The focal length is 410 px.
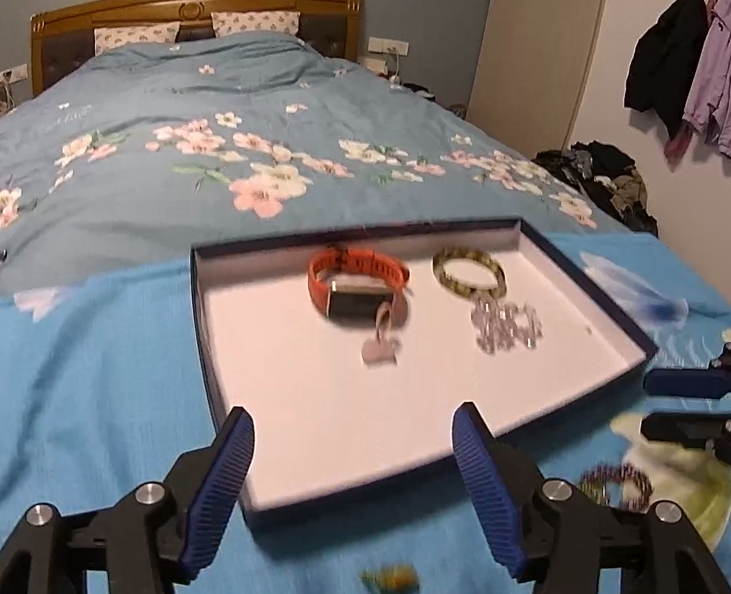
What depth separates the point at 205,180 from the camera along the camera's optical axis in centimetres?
49.4

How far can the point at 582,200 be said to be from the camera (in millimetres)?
822

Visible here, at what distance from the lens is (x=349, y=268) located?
0.305 m

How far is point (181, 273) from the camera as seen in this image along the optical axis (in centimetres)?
27.8

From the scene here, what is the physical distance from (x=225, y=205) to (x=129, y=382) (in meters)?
0.316

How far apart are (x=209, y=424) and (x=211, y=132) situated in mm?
676

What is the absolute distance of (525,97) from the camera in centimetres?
202.0

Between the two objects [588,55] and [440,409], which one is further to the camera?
[588,55]

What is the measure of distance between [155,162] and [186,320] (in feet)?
1.251

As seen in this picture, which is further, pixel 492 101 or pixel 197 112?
pixel 492 101

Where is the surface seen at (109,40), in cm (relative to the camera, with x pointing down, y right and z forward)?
(-124.7, -120.7, 136.1)

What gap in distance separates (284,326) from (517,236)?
24.7 cm

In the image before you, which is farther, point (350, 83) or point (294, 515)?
point (350, 83)

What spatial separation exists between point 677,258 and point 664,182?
4.165 feet

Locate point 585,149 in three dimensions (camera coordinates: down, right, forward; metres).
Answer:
(-0.650, 0.969, 1.510)

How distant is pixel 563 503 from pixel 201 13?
7.414 ft

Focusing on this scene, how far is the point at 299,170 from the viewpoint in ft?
1.950

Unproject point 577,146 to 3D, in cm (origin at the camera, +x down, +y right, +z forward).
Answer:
(-67.2, 94.6, 153.8)

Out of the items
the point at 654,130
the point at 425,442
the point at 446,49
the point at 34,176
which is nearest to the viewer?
the point at 425,442

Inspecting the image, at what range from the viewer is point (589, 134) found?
1.680 m

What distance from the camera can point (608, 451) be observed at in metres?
0.209

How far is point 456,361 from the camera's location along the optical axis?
25.4cm

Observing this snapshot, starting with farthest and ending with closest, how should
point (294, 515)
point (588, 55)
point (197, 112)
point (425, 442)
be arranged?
1. point (588, 55)
2. point (197, 112)
3. point (425, 442)
4. point (294, 515)
